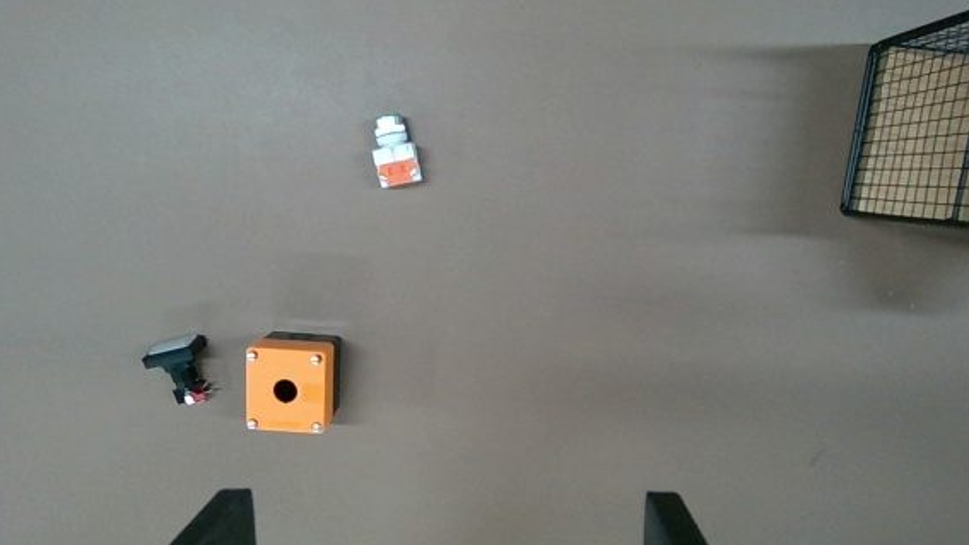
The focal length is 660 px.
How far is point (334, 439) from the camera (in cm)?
66.6
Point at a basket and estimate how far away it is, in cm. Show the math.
Position in the image: (947, 120)
Edges: (935, 23), (935, 222)
Size in the image = 222 − 23 = 199 px
Actual size ≈ 16.0 cm
Distance from the camera = focal length × actual size ÷ size in the image = 660 × 16.0 ÷ 199 = 53.1 cm
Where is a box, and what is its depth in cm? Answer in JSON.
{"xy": [291, 383], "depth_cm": 60.1}
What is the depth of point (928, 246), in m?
0.632
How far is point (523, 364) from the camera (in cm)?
65.3
